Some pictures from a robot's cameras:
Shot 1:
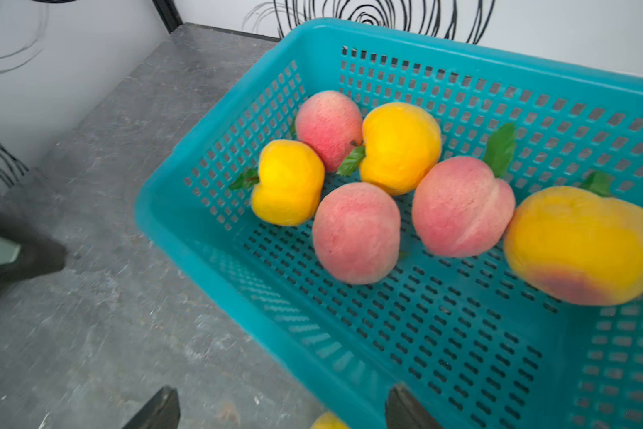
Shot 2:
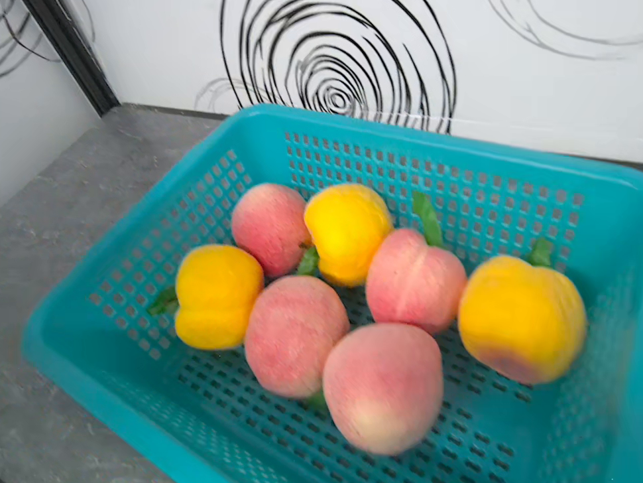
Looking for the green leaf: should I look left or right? right
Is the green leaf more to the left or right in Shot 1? right
